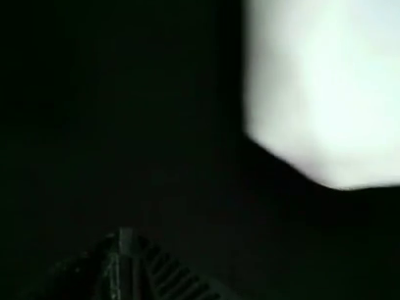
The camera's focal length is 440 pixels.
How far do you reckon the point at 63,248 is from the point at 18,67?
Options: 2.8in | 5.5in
2.8in
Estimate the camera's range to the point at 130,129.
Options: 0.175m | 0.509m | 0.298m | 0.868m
0.175m
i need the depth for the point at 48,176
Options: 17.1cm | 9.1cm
17.1cm
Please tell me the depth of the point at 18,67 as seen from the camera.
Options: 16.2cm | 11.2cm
16.2cm
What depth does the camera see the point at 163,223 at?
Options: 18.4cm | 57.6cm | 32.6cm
18.4cm
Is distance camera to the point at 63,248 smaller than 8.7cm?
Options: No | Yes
No
